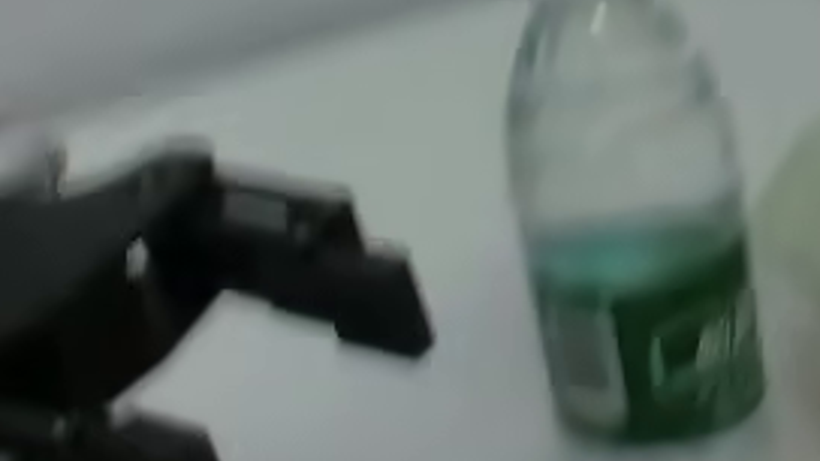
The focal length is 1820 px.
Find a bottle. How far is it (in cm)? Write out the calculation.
Pixel: (628, 197)
Edge pixels: (518, 225), (738, 188)
Apparent size = √((738 − 518)² + (225 − 188)²) = 223 px
Real size ≈ 5.8 cm
Distance = focal length × real size ÷ apparent size = 1820 × 5.8 ÷ 223 = 47.3 cm
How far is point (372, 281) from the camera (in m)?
0.395
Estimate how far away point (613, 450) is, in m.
0.496
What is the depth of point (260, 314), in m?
0.659
